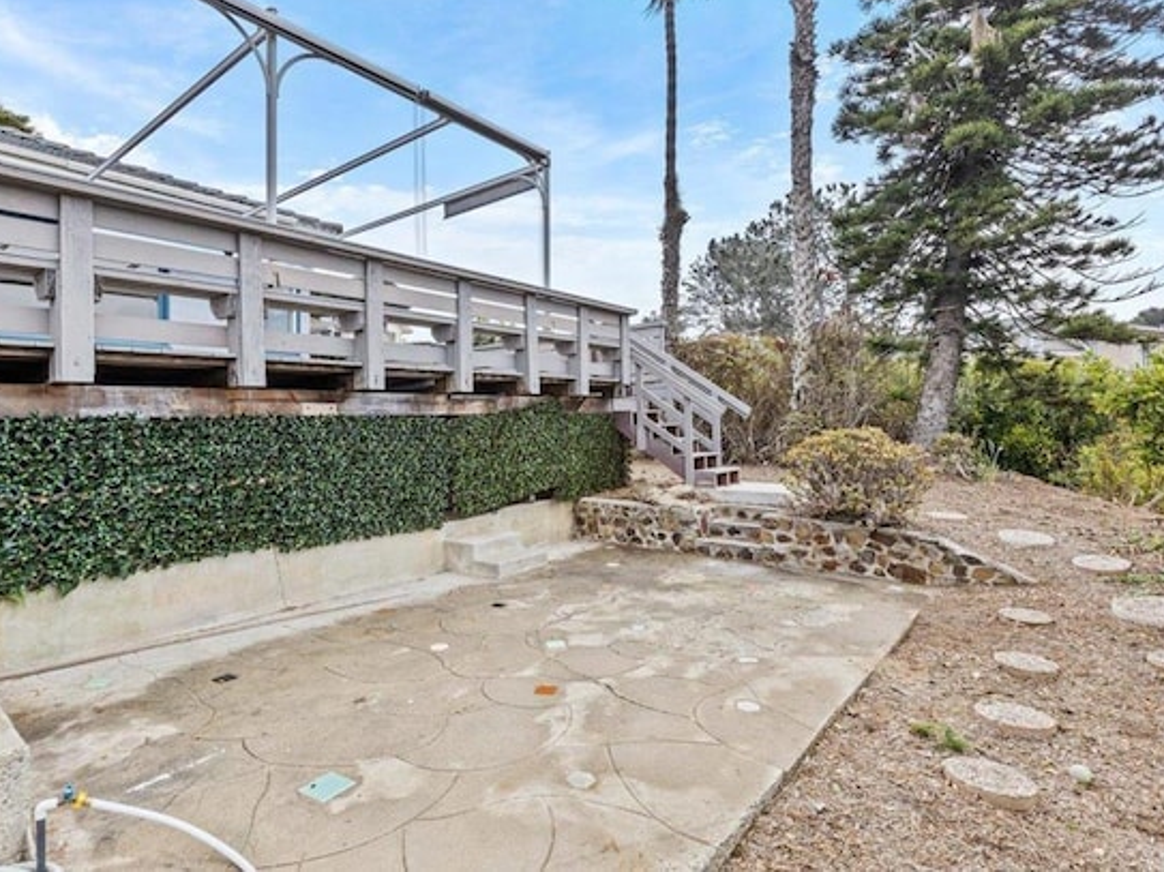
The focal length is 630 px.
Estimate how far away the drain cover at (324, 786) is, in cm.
252.9
